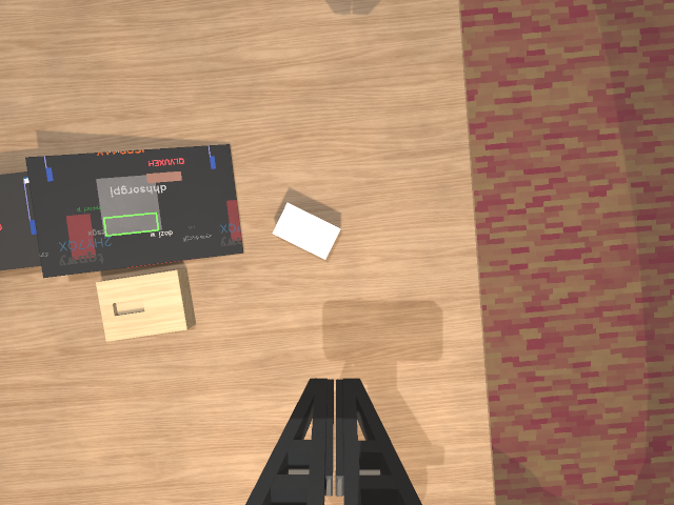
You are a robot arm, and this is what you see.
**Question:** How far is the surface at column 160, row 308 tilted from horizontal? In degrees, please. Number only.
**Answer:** 0

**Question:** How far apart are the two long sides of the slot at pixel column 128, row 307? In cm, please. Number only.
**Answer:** 1.1

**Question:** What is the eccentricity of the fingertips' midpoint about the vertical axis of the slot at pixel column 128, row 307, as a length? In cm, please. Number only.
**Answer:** 18.4

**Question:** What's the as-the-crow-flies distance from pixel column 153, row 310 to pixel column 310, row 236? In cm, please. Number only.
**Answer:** 15.0

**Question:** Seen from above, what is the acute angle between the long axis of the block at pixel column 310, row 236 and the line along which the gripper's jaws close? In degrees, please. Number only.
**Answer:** 26

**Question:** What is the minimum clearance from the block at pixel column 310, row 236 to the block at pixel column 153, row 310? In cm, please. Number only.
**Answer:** 8.8

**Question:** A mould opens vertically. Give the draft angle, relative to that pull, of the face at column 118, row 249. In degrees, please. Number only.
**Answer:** 74

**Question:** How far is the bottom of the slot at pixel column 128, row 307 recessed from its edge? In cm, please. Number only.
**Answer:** 0.6

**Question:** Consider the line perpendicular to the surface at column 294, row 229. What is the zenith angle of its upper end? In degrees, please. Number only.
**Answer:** 0

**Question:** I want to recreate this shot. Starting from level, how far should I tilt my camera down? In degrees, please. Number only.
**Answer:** 87

